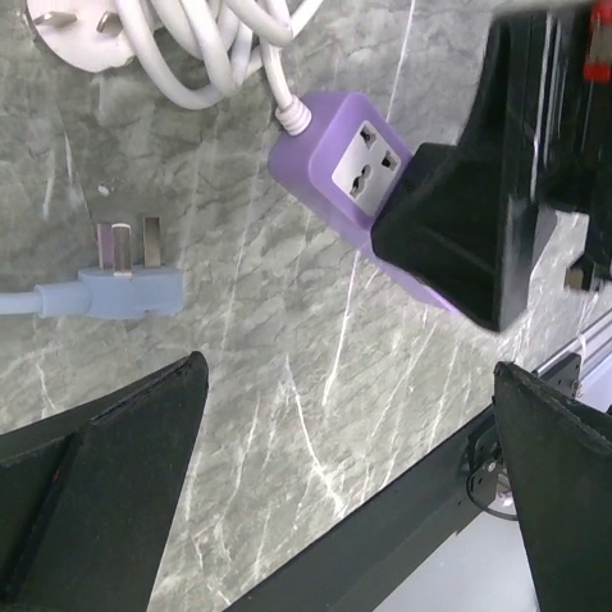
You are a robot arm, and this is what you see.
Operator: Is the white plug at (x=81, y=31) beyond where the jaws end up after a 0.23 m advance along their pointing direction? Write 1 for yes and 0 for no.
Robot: 0
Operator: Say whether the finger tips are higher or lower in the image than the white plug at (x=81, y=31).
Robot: lower
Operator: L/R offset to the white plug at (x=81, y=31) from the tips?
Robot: left: 3.6 in
